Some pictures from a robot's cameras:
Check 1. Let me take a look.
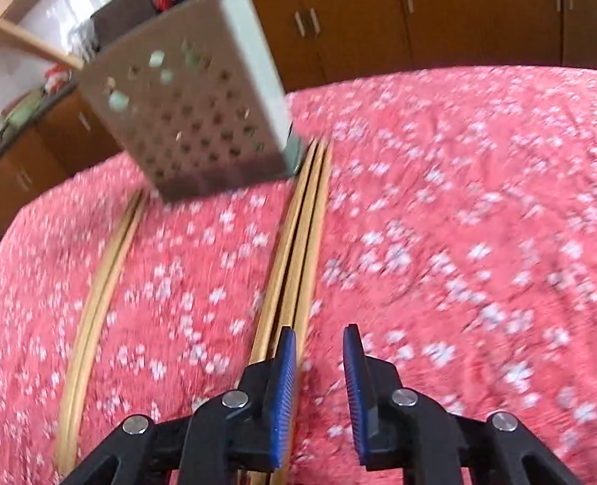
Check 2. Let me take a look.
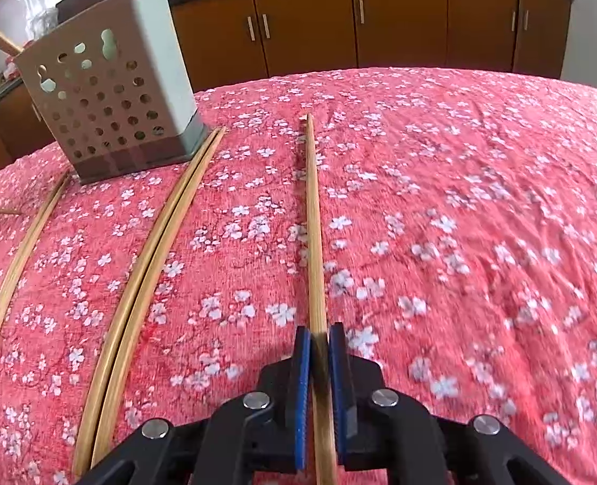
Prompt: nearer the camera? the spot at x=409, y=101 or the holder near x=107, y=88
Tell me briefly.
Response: The holder near x=107, y=88 is nearer.

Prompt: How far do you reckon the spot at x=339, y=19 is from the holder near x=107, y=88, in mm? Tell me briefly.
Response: About 1207 mm.

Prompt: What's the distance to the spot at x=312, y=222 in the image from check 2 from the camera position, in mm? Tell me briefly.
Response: 169 mm.

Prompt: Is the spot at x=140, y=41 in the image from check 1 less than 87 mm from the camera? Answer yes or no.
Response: No

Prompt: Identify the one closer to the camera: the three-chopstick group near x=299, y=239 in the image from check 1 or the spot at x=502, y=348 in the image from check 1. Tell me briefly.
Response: The spot at x=502, y=348 in the image from check 1.

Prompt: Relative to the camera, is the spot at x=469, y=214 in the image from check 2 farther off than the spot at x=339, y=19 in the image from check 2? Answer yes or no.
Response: No

